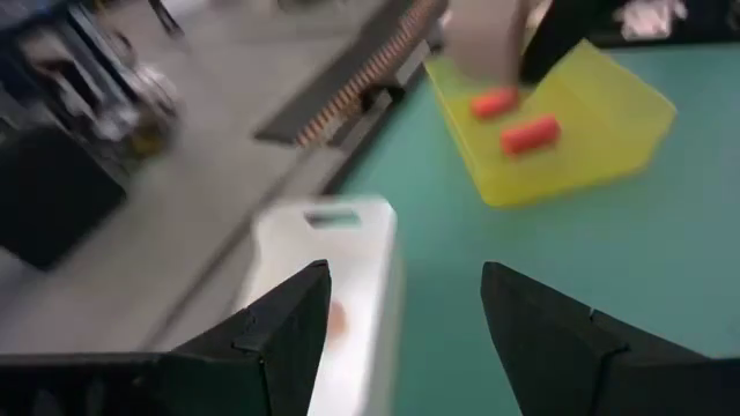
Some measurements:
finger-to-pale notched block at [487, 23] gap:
0.12 m.
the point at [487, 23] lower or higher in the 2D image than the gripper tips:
Higher.
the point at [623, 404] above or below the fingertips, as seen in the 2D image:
Below.
